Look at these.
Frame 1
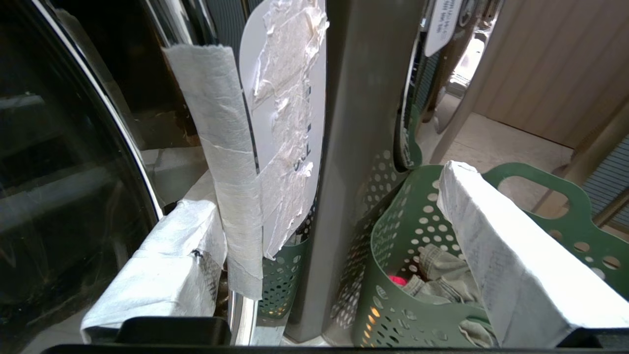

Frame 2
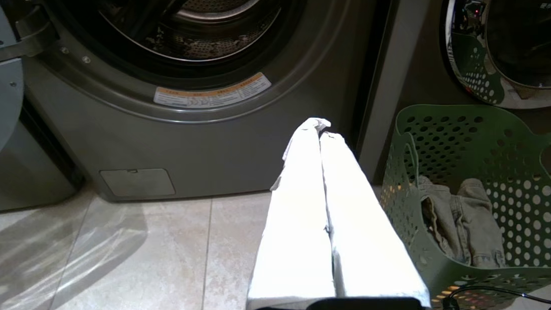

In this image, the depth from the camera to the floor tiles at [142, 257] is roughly 77.4 cm.
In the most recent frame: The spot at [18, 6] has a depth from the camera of 50.1 cm.
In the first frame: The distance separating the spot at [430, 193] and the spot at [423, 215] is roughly 3.8 cm.
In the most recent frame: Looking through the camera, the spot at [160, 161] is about 75.0 cm away.
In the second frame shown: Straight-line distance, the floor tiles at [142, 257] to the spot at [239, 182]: 28.4 cm.
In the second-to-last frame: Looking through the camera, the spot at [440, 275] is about 54.5 cm away.
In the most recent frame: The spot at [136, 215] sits 84.8 cm from the camera.
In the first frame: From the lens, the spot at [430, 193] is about 51.5 cm away.
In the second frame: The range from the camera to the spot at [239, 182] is 82.8 cm.
